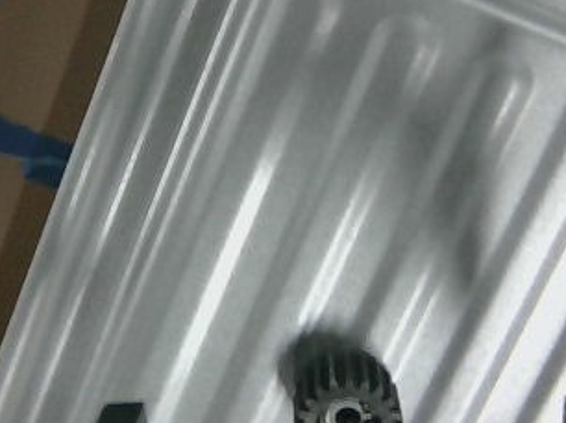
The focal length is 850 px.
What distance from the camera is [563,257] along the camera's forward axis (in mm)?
173

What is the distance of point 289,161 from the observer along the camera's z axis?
0.17m

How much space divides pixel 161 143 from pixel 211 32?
2.4cm

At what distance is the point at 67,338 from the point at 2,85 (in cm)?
5.4

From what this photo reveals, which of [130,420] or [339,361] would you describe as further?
[339,361]

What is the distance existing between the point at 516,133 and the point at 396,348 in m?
0.05

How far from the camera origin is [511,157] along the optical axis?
0.17 metres

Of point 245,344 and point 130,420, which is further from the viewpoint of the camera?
point 245,344

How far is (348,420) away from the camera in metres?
0.17

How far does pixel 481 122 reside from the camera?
165 mm

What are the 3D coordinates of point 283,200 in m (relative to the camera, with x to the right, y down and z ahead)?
(0.000, -0.002, 0.170)

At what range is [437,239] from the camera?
17.2 cm

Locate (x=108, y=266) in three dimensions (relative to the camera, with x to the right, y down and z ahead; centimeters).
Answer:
(-3.5, 1.1, 17.5)

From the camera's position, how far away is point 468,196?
16.9cm

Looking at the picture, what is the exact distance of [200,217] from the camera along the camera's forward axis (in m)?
0.17

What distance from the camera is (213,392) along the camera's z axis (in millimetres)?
184

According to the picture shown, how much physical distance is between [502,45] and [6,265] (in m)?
0.11

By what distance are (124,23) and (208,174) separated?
0.04 m

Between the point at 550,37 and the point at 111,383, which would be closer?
the point at 550,37

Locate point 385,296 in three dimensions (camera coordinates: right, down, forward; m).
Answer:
(0.021, 0.017, 0.176)

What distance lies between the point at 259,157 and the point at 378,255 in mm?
31
